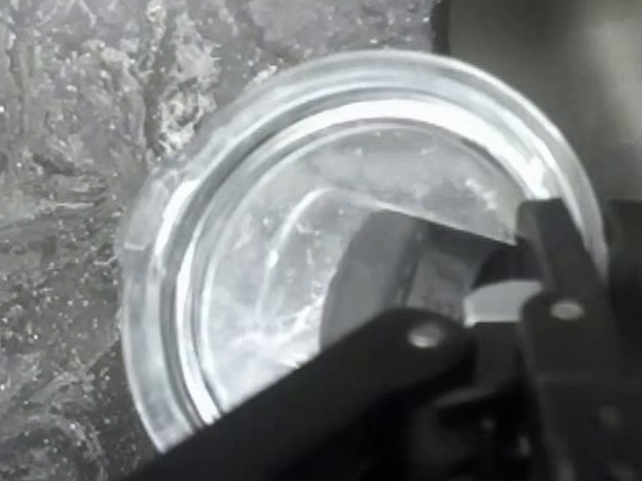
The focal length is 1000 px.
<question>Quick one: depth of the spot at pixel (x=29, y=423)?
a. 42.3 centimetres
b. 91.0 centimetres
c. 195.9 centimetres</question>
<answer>a. 42.3 centimetres</answer>
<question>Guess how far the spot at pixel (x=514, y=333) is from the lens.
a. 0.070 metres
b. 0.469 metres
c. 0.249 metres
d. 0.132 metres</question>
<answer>d. 0.132 metres</answer>
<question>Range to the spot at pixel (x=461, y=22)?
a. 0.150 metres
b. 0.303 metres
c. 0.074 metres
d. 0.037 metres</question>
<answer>b. 0.303 metres</answer>
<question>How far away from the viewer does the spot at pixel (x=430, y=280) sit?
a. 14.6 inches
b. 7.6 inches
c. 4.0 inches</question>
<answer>b. 7.6 inches</answer>
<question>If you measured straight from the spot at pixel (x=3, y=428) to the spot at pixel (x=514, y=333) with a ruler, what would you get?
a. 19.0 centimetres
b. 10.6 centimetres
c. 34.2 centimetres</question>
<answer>c. 34.2 centimetres</answer>
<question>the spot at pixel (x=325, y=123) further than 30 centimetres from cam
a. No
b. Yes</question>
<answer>a. No</answer>
